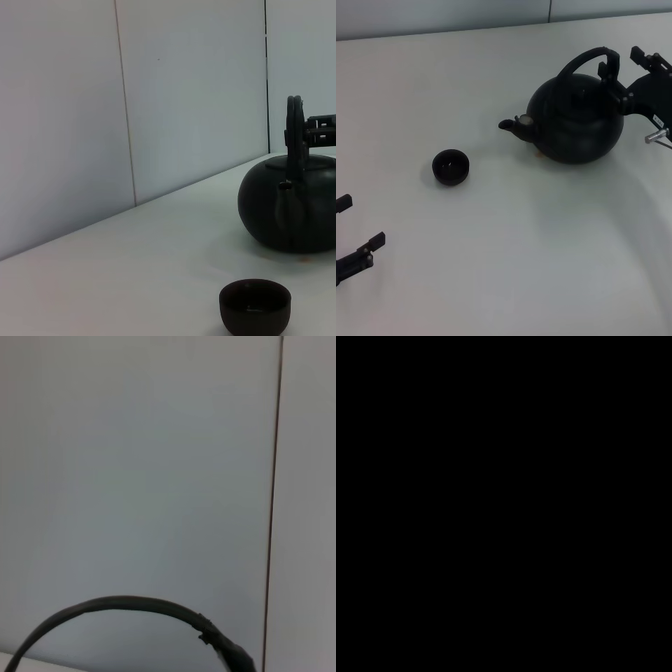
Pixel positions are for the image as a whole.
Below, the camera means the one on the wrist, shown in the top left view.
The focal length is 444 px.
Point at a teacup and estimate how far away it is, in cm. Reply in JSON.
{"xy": [255, 305], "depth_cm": 34.6}
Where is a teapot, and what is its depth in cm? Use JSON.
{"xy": [302, 204], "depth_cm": 41.5}
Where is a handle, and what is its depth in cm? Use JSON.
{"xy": [293, 124], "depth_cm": 43.0}
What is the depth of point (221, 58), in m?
0.81
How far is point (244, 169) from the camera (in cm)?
86.0
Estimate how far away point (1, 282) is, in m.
0.45
